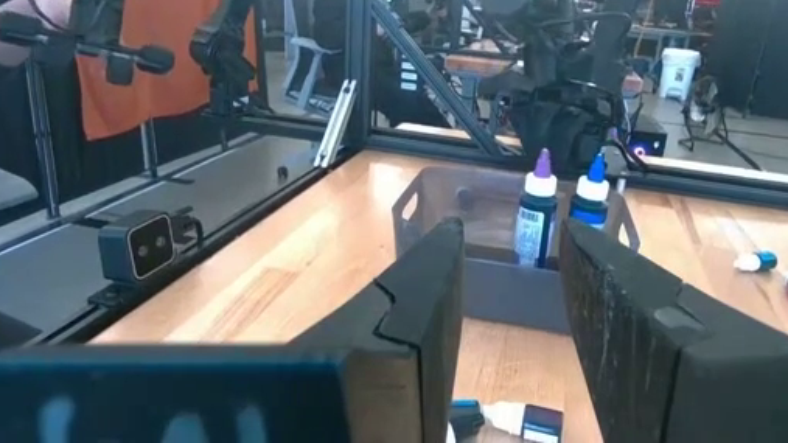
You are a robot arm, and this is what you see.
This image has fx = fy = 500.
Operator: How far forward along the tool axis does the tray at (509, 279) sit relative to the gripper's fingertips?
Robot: Roughly 8.8in.
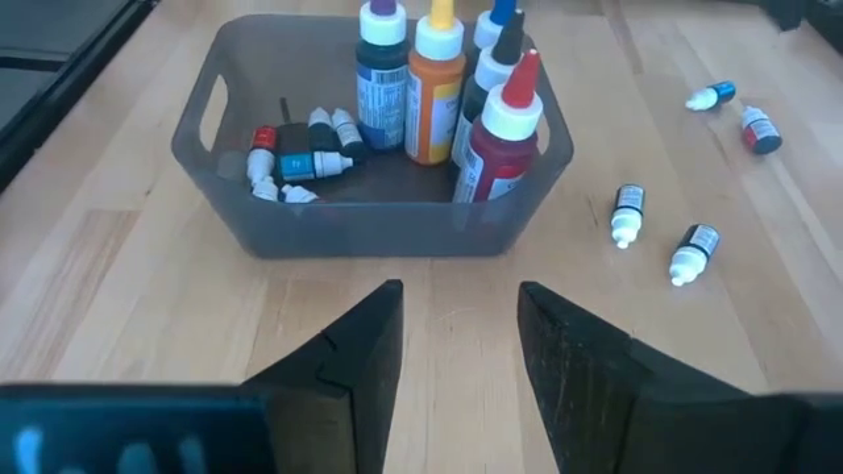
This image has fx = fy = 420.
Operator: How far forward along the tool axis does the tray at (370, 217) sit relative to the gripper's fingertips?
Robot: Roughly 4.3in.
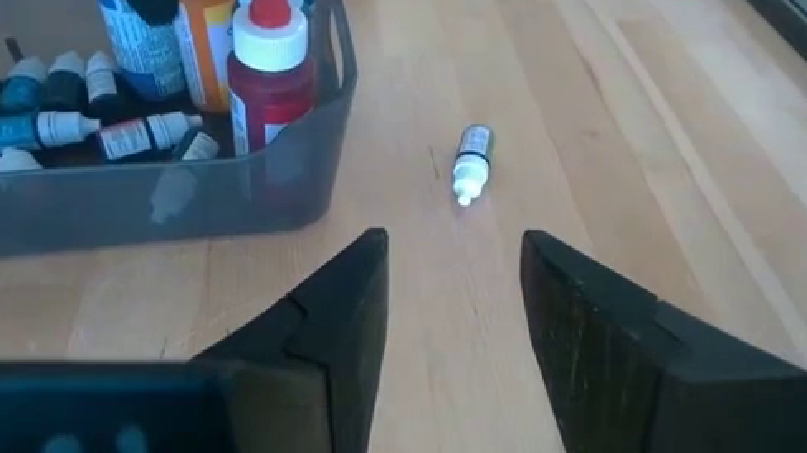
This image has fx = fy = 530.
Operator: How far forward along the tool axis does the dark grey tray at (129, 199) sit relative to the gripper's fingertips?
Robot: Roughly 3.6in.
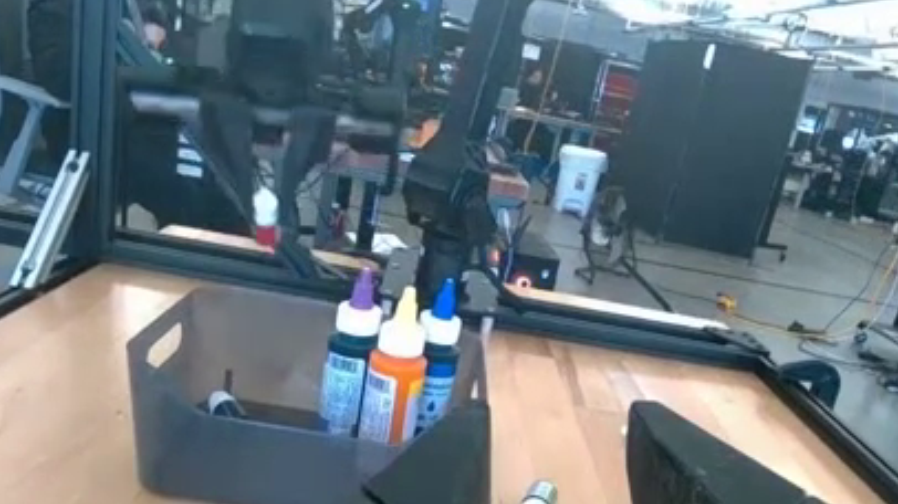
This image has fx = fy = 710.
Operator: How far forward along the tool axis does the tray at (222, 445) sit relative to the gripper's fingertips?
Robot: Roughly 8.4in.
